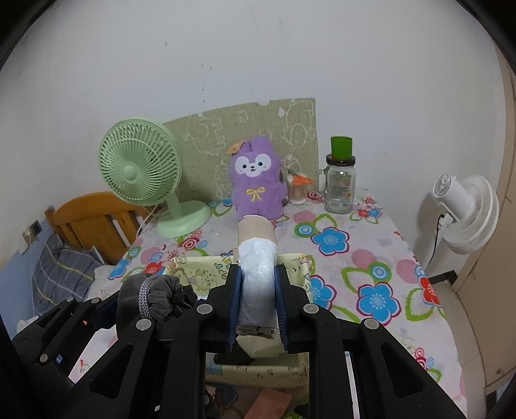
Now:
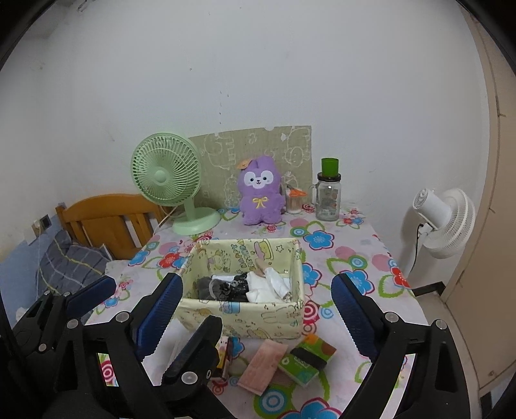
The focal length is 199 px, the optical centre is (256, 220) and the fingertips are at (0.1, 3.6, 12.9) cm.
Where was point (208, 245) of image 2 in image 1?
[185, 263]
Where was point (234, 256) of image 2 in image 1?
[221, 276]
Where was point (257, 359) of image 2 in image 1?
[254, 412]
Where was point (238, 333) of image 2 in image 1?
[228, 383]
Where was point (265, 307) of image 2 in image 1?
[258, 375]
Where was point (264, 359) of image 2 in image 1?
[262, 412]
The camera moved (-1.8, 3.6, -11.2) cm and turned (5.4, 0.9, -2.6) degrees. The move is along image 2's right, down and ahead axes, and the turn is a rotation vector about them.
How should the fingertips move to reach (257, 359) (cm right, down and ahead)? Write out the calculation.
Same point in image 1: (254, 412)
Lens distortion: too large to triangulate
Depth ≈ 24.0 cm
Right of the camera ≈ 0.2 cm
Down from the camera ≈ 20.2 cm
From the fingertips = (right, down, depth) - fingertips = (0.2, 20.2, 24.0) - (0.1, 3.6, 12.9) = (0.1, 16.6, 11.1) cm
Between the fingers? no
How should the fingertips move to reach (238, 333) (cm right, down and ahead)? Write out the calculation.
Same point in image 1: (228, 383)
Lens distortion: too large to triangulate
Depth ≈ 27.1 cm
Right of the camera ≈ -2.8 cm
Down from the camera ≈ 17.4 cm
From the fingertips = (right, down, depth) - fingertips = (-2.8, 17.4, 27.1) - (0.1, 3.6, 12.9) = (-2.9, 13.8, 14.2) cm
Between the fingers? no
